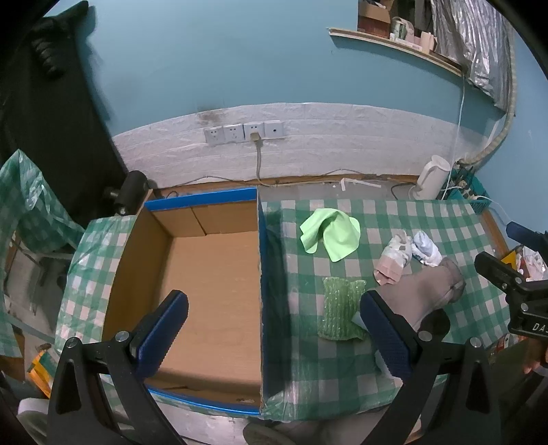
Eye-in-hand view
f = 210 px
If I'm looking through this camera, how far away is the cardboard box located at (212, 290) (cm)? 34.5 cm
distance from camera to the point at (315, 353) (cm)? 26.5 cm
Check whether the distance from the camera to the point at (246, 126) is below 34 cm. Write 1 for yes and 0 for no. 0
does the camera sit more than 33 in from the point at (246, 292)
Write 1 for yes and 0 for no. 0
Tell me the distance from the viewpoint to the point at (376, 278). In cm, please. 32.8 cm
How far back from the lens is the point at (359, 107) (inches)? 27.6 in
